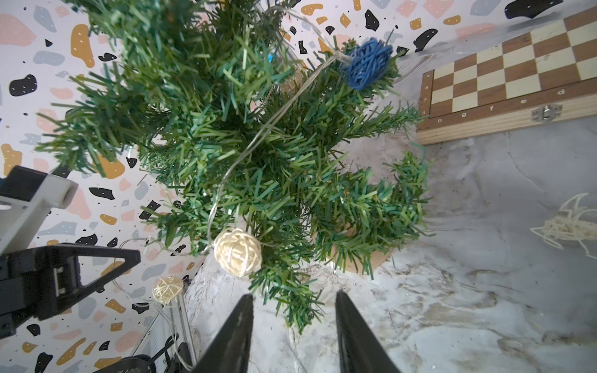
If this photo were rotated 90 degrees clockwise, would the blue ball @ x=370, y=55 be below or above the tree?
below
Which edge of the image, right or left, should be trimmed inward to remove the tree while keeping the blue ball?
left
